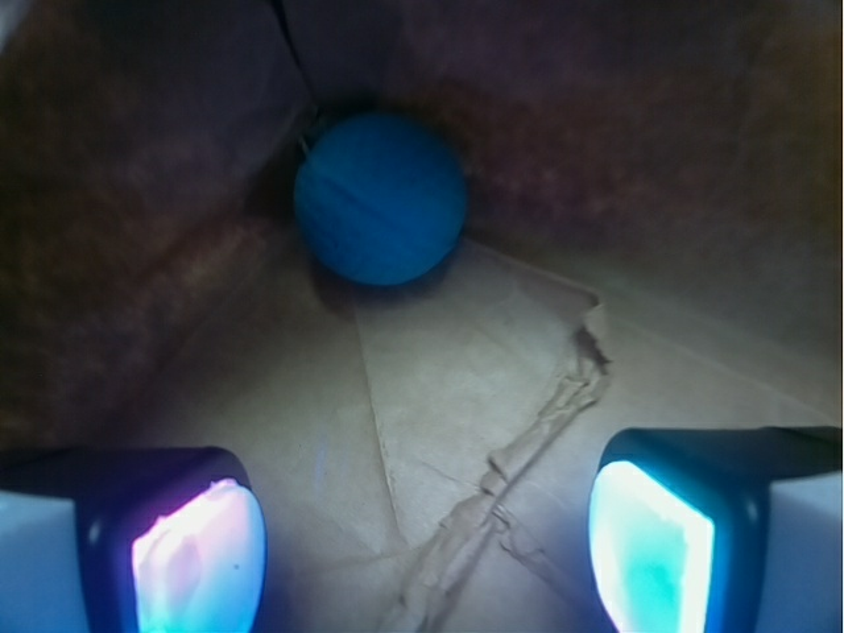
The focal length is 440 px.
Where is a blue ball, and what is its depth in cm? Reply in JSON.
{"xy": [379, 191], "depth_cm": 9.2}
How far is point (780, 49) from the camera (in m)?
0.069
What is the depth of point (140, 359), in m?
0.109
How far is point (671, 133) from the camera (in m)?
0.091
